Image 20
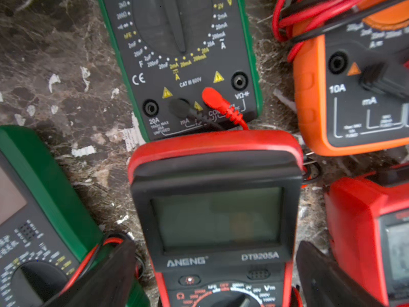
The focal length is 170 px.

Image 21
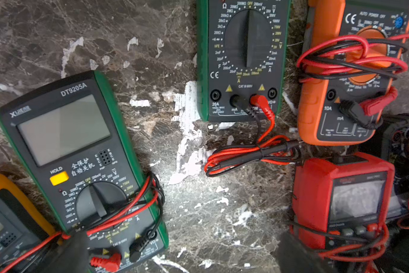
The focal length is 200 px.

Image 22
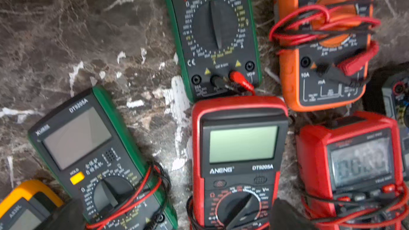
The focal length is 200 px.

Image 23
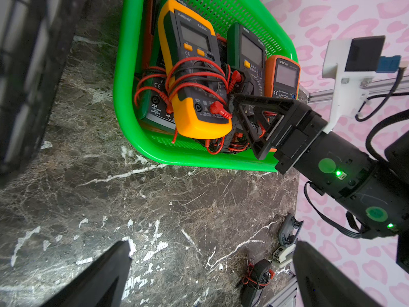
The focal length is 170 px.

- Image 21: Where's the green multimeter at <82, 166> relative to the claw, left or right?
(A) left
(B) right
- A
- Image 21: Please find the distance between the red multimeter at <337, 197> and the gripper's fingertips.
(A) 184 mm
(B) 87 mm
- A
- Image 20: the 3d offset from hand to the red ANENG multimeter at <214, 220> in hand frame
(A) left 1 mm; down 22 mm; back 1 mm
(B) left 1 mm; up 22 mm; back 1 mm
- B
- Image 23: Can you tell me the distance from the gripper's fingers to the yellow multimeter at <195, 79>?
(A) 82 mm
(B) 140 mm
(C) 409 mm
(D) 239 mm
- B
